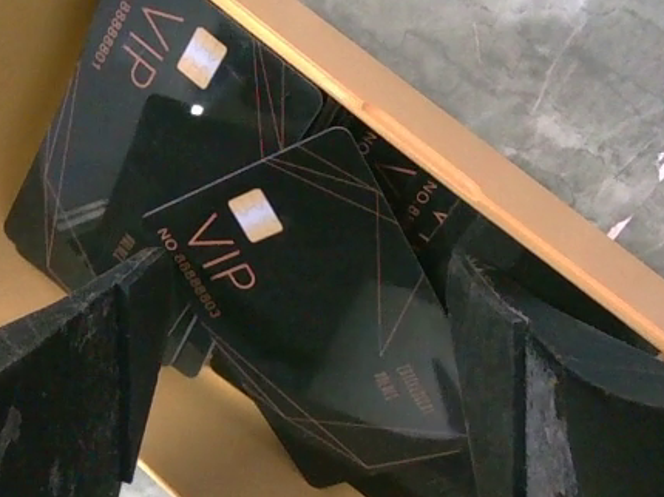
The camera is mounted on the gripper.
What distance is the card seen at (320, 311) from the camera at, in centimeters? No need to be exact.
Around 15 cm
